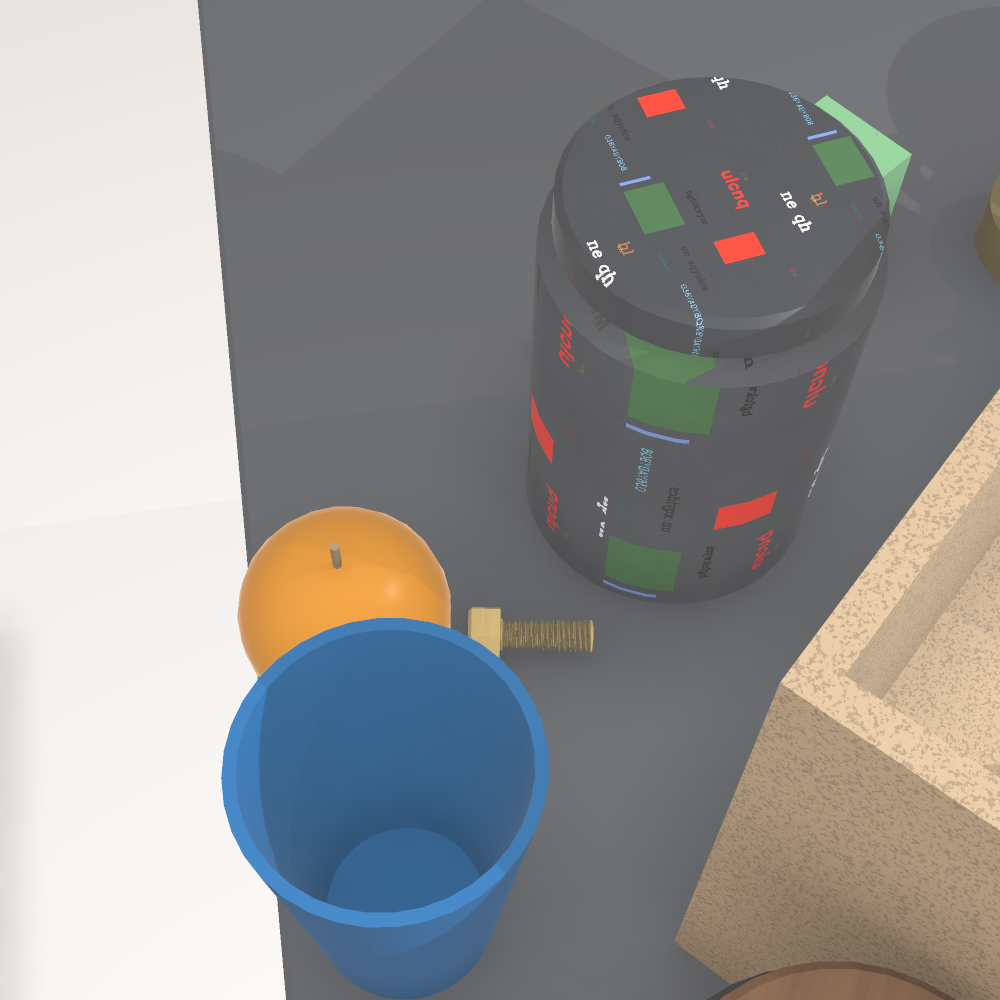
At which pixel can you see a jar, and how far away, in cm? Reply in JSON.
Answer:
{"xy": [696, 331], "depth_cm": 35.1}

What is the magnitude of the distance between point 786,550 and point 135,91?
46.02 inches

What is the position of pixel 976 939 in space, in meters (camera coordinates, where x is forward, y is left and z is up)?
(0.289, -0.091, -0.084)

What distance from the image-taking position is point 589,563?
1.492ft

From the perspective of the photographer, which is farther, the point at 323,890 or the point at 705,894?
the point at 323,890

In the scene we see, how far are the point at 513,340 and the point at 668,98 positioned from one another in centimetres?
14.6

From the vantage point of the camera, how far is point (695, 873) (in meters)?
0.422

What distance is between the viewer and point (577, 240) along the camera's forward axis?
360mm

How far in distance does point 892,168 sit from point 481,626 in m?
0.213

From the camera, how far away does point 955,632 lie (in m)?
0.459

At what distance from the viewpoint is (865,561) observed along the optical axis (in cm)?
47.4

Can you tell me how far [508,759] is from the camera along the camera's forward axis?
1.160 ft

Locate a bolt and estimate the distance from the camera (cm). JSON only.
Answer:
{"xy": [526, 633], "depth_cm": 44.8}

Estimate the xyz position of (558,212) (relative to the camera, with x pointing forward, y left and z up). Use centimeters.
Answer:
(36.6, -1.4, 7.0)

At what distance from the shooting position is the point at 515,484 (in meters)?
0.488

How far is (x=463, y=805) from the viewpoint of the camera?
39.9cm

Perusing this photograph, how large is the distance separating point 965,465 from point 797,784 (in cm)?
6.9

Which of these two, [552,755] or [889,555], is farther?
[552,755]
